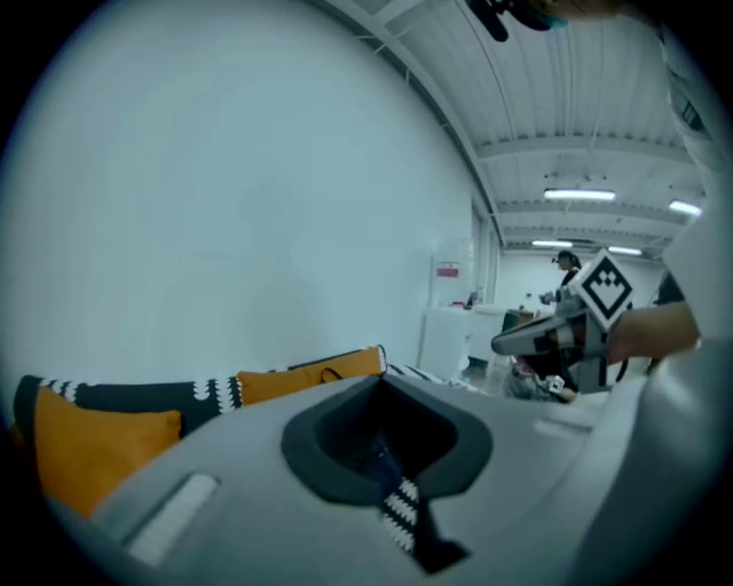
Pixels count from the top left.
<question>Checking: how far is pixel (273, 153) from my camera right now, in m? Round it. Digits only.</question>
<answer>0.49</answer>
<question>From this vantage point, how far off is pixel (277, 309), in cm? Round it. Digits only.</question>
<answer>58</answer>
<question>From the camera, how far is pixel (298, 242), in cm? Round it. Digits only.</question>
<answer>61</answer>
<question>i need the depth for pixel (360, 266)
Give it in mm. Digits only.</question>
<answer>833</answer>
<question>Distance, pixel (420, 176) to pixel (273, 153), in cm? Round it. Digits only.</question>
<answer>108</answer>
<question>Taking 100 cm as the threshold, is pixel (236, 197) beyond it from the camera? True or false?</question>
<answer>false</answer>
